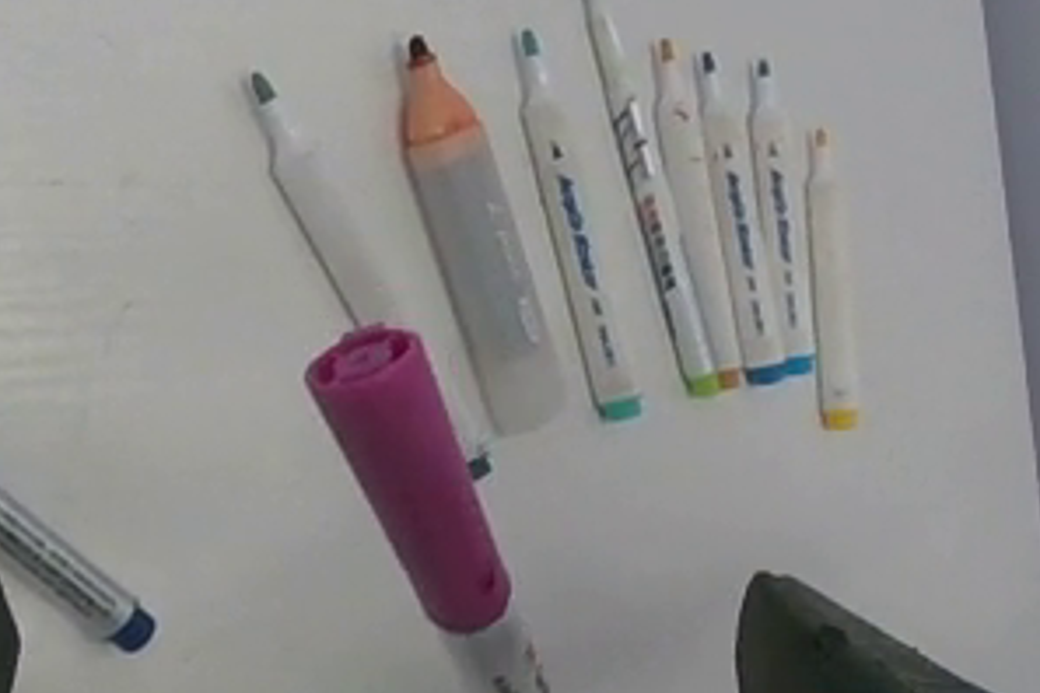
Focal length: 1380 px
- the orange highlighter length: 104 mm
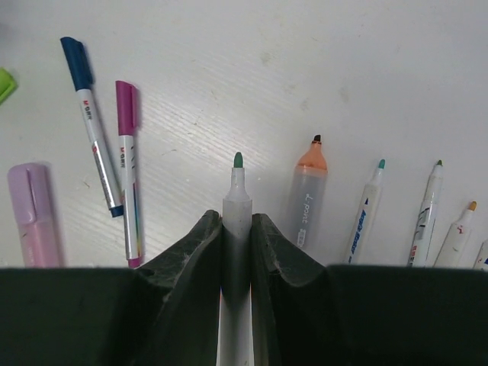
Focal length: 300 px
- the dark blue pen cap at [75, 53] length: 40 mm
